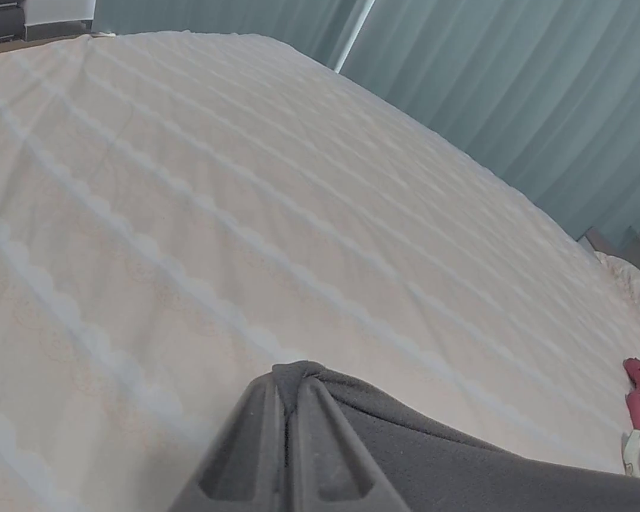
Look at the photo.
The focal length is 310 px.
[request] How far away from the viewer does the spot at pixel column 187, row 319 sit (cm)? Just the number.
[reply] 19.4
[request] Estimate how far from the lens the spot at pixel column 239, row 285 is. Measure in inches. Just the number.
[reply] 9.1
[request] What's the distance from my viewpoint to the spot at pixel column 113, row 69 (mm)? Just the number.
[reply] 351
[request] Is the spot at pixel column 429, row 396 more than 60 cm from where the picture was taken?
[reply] no
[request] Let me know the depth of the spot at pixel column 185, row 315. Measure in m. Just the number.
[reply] 0.196
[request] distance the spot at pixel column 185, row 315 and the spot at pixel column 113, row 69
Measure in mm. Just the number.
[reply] 419
